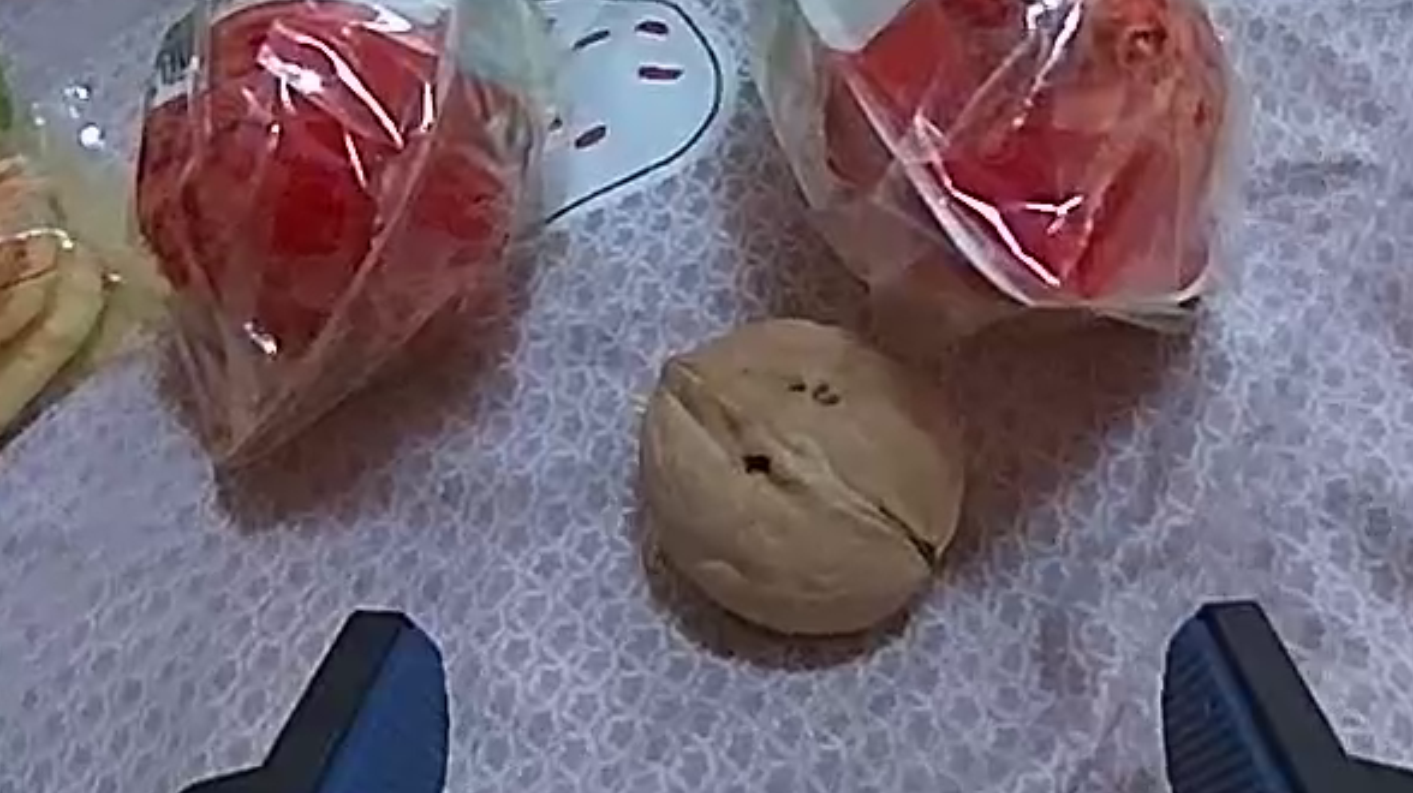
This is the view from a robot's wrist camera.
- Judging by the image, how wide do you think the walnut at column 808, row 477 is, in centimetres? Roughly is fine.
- My estimate is 3 centimetres.
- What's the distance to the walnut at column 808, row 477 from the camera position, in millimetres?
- 145 millimetres.
